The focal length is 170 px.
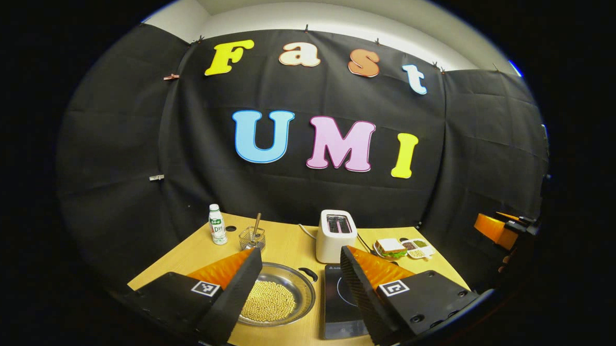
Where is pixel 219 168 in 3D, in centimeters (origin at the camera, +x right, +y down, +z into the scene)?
(-49.6, -3.0, 85.8)

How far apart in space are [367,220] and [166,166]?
1.318 m

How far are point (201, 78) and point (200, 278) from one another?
117.4cm

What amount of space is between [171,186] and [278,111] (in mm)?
840

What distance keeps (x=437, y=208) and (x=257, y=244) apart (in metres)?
1.161

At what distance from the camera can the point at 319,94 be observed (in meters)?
0.812

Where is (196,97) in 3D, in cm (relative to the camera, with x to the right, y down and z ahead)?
(-68.0, -52.9, 75.4)

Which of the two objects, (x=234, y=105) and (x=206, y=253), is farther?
(x=234, y=105)

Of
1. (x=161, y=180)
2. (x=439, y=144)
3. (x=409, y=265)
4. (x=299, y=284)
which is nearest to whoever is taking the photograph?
(x=299, y=284)

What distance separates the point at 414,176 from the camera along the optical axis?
2.972 ft

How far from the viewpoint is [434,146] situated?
2.854 ft

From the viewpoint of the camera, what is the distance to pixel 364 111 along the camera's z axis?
83.4 centimetres

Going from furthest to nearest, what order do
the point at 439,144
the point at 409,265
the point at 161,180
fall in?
1. the point at 439,144
2. the point at 161,180
3. the point at 409,265

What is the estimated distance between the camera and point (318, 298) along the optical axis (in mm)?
369

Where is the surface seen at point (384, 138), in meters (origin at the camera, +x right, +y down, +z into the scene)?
(0.433, -0.220, 0.864)

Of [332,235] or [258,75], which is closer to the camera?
[332,235]

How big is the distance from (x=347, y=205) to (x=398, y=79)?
0.974m

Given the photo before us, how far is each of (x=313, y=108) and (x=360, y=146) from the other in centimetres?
33.4

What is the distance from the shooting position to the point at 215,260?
47.2 cm

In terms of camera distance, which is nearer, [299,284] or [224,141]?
[299,284]

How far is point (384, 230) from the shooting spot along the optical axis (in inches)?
30.28

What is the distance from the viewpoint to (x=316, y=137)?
85.7 cm

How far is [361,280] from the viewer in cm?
8.3
